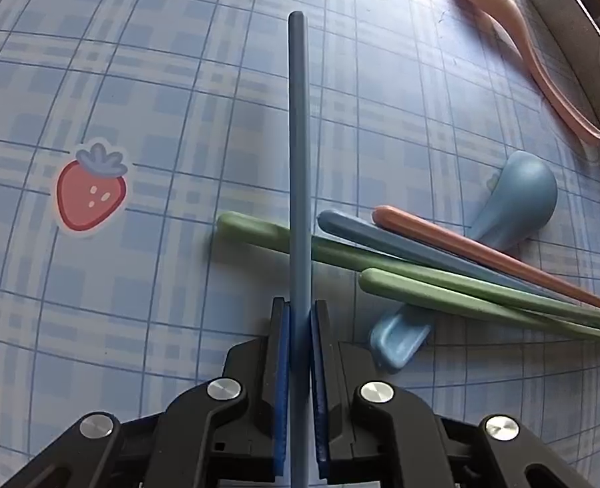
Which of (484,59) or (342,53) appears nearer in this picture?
(342,53)

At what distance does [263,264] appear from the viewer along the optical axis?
134 millimetres

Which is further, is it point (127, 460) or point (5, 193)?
point (5, 193)

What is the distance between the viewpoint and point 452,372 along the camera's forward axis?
146 millimetres

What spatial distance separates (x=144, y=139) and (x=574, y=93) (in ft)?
0.94

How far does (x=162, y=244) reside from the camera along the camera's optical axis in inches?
4.91

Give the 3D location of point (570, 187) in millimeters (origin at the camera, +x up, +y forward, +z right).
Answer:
(30, 201, 159)

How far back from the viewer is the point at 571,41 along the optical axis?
23.6 centimetres

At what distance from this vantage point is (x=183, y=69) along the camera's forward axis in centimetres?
14.2

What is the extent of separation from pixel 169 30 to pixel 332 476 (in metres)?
0.16

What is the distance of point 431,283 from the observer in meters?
0.14

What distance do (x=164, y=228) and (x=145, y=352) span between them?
0.130 feet

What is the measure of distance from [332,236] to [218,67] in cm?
7.9

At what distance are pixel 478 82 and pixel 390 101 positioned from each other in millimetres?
68

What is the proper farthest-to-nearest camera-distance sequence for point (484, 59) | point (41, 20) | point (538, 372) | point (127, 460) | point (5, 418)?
point (484, 59)
point (538, 372)
point (41, 20)
point (5, 418)
point (127, 460)

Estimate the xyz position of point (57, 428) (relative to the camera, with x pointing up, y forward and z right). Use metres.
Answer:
(-0.058, 0.100, -0.073)

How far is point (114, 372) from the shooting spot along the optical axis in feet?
0.36

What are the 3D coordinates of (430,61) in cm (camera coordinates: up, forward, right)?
(9.2, 18.7, 6.7)

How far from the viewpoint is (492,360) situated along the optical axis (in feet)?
0.50

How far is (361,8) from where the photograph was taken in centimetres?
18.2

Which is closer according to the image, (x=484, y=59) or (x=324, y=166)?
(x=324, y=166)

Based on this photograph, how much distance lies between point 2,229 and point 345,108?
13.7cm

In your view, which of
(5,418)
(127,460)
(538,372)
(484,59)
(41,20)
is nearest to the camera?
(127,460)
